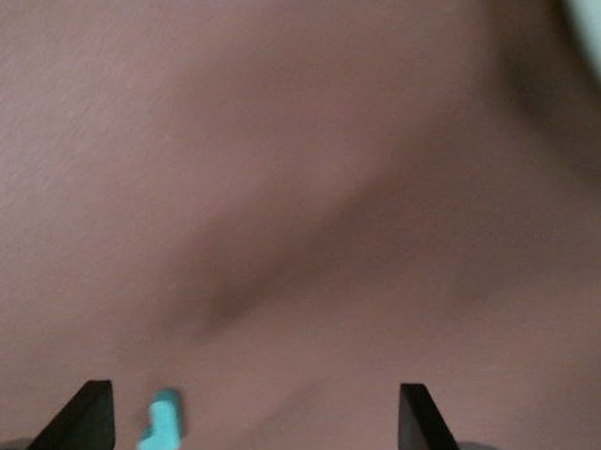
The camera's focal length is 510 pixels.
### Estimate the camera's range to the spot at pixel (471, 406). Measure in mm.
The depth is 226 millimeters.

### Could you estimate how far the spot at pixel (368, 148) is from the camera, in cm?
Roughly 18.8 centimeters.

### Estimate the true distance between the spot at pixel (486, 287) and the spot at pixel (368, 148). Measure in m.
That's roughly 0.078 meters.

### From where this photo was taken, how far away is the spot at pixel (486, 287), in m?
Depth: 0.210 meters.

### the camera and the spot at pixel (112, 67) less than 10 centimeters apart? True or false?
false

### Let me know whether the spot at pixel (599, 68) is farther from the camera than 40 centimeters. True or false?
false

